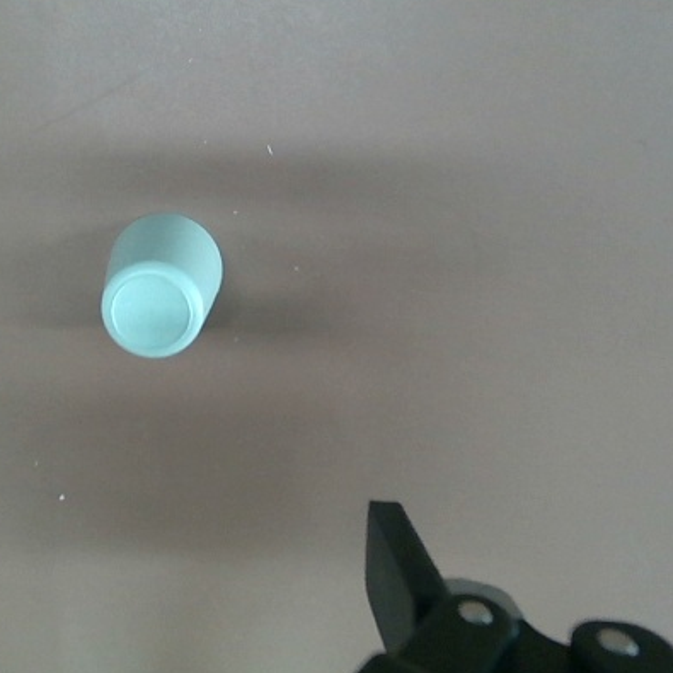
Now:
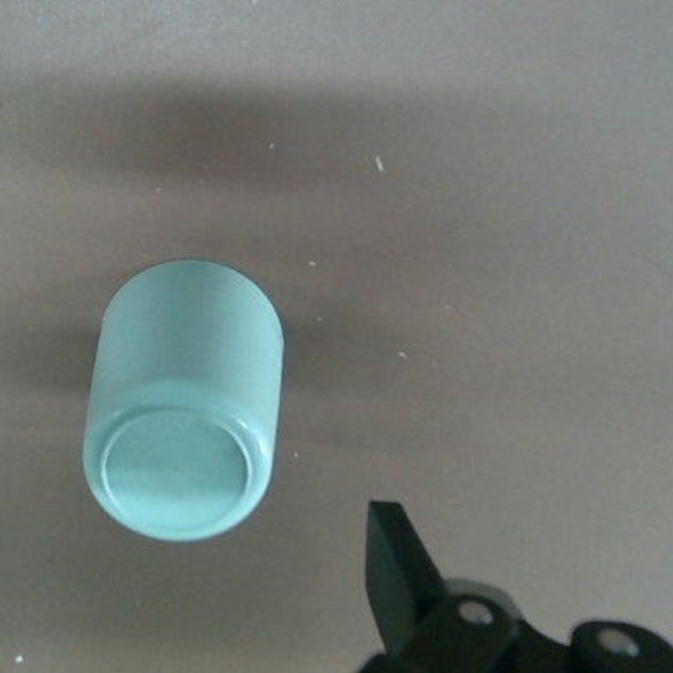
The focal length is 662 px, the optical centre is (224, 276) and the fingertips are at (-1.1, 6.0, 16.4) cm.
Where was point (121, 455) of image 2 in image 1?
[122, 304]
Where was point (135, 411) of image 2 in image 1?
[128, 278]
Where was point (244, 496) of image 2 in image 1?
[189, 325]
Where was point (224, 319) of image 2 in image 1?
[182, 238]
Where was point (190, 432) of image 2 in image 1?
[159, 289]
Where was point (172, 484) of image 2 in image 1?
[150, 319]
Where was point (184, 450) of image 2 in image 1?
[156, 299]
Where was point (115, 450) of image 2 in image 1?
[118, 302]
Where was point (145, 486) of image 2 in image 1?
[135, 321]
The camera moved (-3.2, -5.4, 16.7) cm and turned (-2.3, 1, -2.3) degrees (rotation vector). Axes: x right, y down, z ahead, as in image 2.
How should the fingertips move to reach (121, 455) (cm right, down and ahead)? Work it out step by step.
Same point in image 1: (122, 304)
Lens distortion: small
Corrected for the turn = (122, 304) rotated by (2.3, -1, 2.3) degrees = (110, 273)
Disparity in y = 273 - 455 = -182 px
Pixels from centre = 273 - 276 = -3 px
Depth = (focal length * move down - pixels from centre * move ahead) / disparity = (662 * (-5.4) - (-3) * 16.7) / (-182) = (-3574.8 - (-50.1)) / (-182) = -3524.7 / (-182) = 19.4 cm
Right of the camera = (x - centre x) * depth / focal length = (121 - 224) * 19.4 / 662 = -3.0 cm
Down from the camera = (y - centre y) * depth / focal length = (455 - 276) * 19.4 / 662 = 5.2 cm
Offset = (right, down, depth) - fingertips = (-3.0, 5.2, 19.4) - (-1.1, 6.0, 16.4) = (-1.9, -0.8, 3.0) cm
Is that point where the fingertips would close? no
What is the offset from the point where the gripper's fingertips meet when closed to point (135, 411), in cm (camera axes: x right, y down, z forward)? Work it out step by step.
Same point in image 1: (128, 278)
Lens distortion: small
Corrected for the turn = (128, 278) rotated by (2.3, -1, 2.3) degrees = (117, 247)
Disparity in y = 247 - 411 = -164 px
Pixels from centre = 247 - 276 = -29 px
Depth = (focal length * move down - pixels from centre * move ahead) / disparity = (662 * (-5.4) - (-29) * 16.7) / (-164) = (-3574.8 - (-484.3)) / (-164) = -3090.5 / (-164) = 18.8 cm
Right of the camera = (x - centre x) * depth / focal length = (135 - 224) * 18.8 / 662 = -2.5 cm
Down from the camera = (y - centre y) * depth / focal length = (411 - 276) * 18.8 / 662 = 3.8 cm
Offset = (right, down, depth) - fingertips = (-2.5, 3.8, 18.8) - (-1.1, 6.0, 16.4) = (-1.4, -2.2, 2.4) cm
Is that point where the fingertips would close? no
